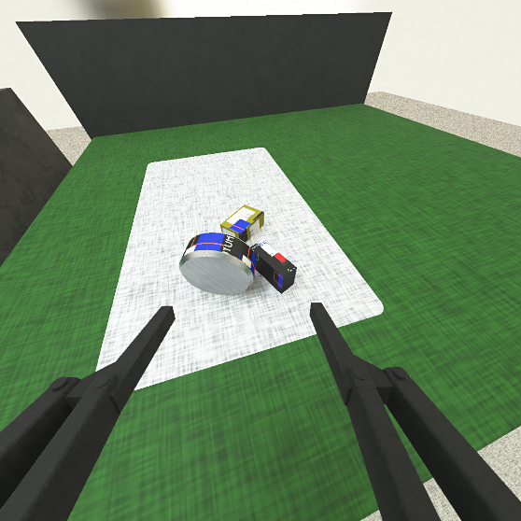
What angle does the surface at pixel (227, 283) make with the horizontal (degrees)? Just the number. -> 90
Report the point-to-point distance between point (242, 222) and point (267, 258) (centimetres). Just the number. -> 9
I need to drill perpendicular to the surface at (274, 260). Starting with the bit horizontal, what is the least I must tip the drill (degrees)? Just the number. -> 89
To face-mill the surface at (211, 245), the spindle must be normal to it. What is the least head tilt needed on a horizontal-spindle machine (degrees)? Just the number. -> 88
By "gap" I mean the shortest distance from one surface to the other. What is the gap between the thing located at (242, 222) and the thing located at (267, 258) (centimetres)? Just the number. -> 4
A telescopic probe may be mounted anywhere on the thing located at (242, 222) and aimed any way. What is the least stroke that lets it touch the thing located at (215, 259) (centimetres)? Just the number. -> 6
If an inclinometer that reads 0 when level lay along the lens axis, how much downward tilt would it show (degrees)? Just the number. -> 51
